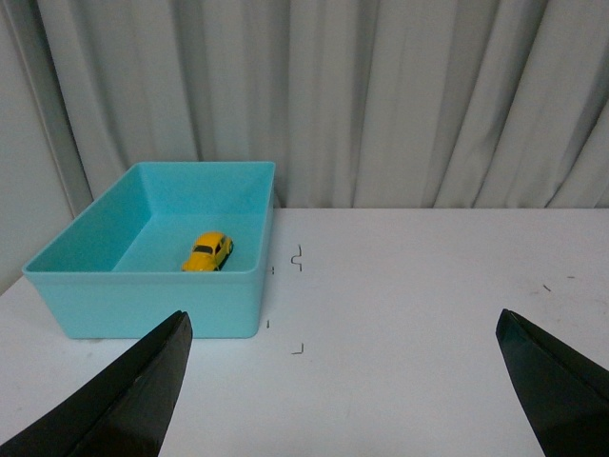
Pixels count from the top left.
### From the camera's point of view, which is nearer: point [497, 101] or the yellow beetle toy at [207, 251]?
yellow beetle toy at [207, 251]

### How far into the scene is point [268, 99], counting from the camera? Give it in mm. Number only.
565

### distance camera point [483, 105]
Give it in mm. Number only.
564

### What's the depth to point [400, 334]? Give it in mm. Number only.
444

